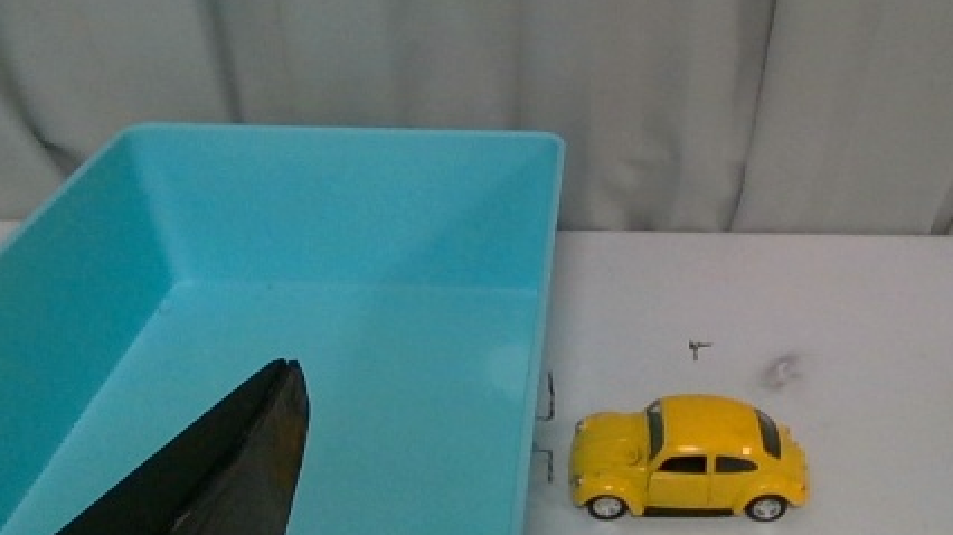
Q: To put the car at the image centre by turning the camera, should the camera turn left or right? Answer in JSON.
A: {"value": "right"}
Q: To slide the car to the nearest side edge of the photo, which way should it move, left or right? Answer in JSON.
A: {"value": "right"}
